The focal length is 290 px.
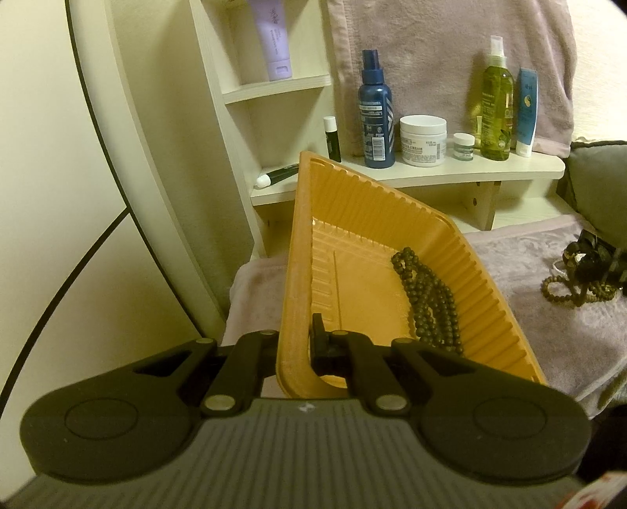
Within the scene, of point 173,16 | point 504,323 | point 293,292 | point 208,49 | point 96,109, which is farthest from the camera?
point 96,109

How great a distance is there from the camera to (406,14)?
0.263m

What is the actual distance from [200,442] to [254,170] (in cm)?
36.0

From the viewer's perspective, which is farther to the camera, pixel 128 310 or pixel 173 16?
pixel 128 310

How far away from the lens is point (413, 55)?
298 millimetres

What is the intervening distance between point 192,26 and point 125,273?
0.370 meters

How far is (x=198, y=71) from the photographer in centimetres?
33.2

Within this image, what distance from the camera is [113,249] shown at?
35.3cm

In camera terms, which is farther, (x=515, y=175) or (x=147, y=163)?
(x=147, y=163)

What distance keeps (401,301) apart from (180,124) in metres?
0.384

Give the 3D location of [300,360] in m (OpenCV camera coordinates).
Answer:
(-0.002, 0.039, 0.096)

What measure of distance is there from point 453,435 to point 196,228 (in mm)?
505

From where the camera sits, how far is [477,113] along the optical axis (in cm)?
33.8

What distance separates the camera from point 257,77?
333mm

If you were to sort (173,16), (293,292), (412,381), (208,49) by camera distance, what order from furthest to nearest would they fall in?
1. (173,16)
2. (208,49)
3. (293,292)
4. (412,381)

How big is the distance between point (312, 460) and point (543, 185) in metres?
0.597

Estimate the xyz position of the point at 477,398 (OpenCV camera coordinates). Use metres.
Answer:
(0.040, 0.035, 0.053)

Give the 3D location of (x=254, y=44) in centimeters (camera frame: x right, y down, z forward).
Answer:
(-6.9, -26.3, 30.5)

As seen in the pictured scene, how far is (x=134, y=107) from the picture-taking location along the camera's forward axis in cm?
32.3

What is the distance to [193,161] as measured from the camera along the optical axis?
0.417 metres

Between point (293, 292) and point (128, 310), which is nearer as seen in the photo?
point (293, 292)

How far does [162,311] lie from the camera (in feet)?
1.514

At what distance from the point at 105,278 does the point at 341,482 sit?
40.7 cm
